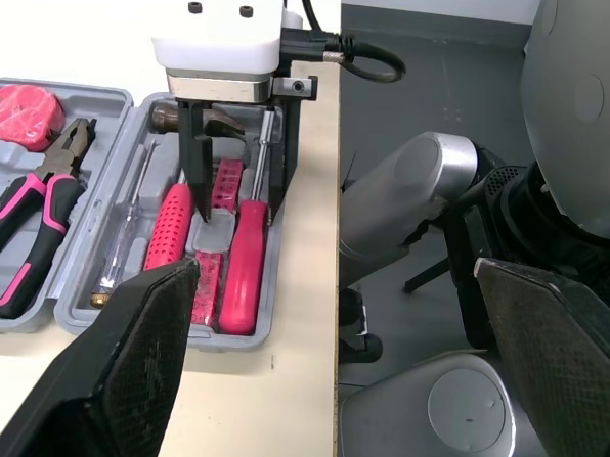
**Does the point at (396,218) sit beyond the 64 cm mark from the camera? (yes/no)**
No.

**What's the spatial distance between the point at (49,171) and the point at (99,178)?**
3.5 cm.

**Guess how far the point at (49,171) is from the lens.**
27.5 cm.

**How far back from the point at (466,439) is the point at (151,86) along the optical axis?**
7.5 cm.

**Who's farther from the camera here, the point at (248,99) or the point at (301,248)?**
The point at (301,248).

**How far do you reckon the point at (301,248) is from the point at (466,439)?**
18.1 cm.

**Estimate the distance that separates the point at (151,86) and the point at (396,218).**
27.1 cm.

